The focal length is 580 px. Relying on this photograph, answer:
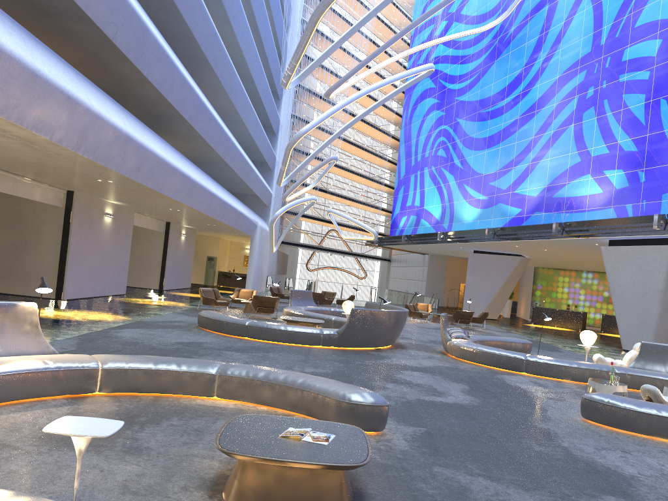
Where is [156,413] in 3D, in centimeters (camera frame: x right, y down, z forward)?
(-191, 155, 623)

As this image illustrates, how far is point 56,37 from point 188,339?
27.1 ft

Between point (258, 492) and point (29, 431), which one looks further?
point (29, 431)

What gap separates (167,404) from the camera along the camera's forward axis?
6.69 metres

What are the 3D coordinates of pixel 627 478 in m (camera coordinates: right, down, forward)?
(2.91, 2.06, 5.73)

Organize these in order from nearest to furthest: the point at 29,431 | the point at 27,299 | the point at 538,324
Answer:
the point at 29,431 < the point at 27,299 < the point at 538,324

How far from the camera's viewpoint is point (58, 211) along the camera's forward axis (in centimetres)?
1809

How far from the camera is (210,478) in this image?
4544mm

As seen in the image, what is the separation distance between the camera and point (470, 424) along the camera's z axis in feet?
23.9

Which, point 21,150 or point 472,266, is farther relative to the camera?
point 472,266

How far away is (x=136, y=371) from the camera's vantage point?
685cm

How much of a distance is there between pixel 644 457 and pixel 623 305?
17133 millimetres

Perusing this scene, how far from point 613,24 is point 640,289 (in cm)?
1104

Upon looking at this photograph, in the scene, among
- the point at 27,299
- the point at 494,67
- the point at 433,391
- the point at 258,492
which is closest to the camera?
the point at 258,492

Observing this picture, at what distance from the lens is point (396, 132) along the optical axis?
6153 centimetres

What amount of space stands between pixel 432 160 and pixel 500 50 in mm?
8581

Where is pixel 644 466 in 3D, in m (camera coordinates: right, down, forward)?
(3.35, 2.11, 6.24)

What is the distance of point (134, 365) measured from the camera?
687cm

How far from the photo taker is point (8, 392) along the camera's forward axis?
232 inches

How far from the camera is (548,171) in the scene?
26612mm

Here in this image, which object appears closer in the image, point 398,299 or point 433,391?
point 433,391

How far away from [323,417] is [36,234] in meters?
15.1

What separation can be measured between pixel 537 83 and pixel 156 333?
23261 mm
